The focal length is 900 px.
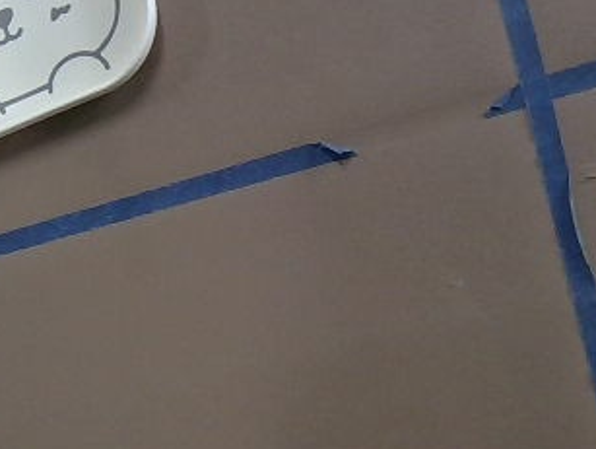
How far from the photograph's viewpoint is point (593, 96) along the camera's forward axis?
346 millimetres

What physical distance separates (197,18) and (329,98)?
68 mm

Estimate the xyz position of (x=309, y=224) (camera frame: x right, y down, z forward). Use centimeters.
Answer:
(0.5, 0.0, 37.2)

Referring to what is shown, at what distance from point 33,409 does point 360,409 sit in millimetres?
150

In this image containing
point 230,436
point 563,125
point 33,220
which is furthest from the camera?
point 33,220

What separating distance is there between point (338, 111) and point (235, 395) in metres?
0.126

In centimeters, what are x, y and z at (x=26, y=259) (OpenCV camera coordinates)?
(-12.4, 1.6, 40.3)

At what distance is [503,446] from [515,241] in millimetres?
80

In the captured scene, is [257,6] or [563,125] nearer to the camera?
[563,125]

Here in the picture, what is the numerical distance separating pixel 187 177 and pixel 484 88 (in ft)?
0.420

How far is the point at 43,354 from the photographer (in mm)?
400

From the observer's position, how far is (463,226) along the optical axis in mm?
357

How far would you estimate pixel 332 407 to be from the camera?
14.48 inches

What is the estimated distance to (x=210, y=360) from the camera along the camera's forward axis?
0.381m

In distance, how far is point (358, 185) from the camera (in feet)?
1.204

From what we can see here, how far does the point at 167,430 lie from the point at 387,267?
11.9cm

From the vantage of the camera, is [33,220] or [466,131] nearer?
[466,131]

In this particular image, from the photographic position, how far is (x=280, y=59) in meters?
0.376

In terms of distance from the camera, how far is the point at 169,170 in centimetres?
38.7

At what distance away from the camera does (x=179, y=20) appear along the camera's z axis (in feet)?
1.269

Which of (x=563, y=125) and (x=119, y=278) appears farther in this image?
(x=119, y=278)

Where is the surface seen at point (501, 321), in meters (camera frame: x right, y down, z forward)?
(0.079, 0.038, 0.352)

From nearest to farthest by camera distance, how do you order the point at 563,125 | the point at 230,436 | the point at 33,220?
the point at 563,125 → the point at 230,436 → the point at 33,220
